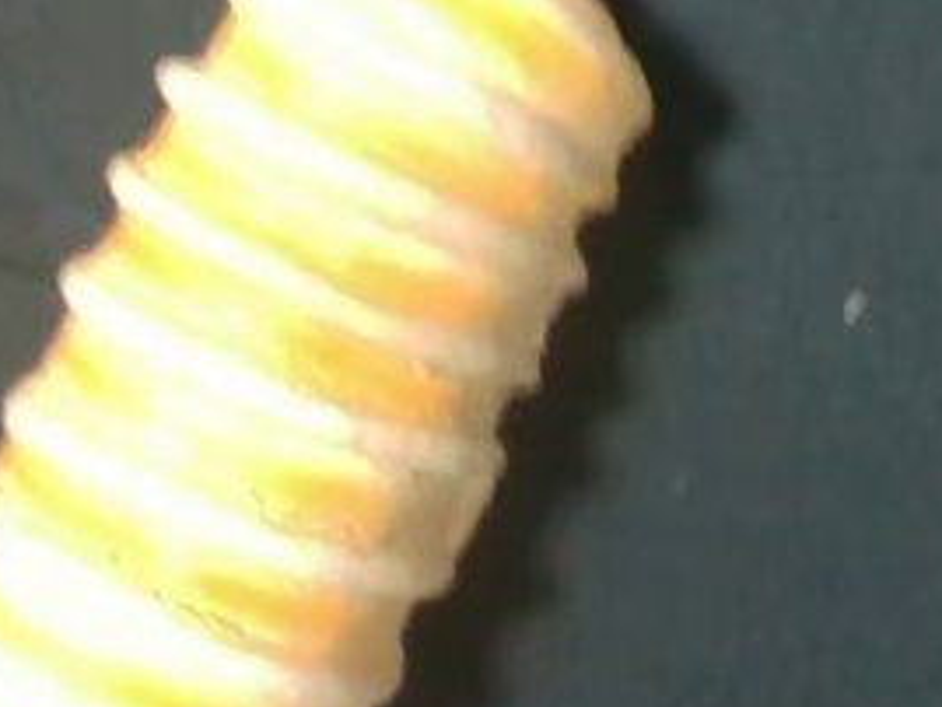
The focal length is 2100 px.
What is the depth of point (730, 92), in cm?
29.5
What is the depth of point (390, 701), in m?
0.301
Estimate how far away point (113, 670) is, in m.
0.279
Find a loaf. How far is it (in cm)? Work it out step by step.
Position in the image: (288, 376)
Endpoints: (62, 288), (494, 480)
Size in pixels = sqrt((494 - 62)^2 + (480 - 288)^2) = 473 px
Real size: about 6.4 cm
Depth = focal length * real size / size in pixels = 2100 * 6.4 / 473 = 28.4 cm
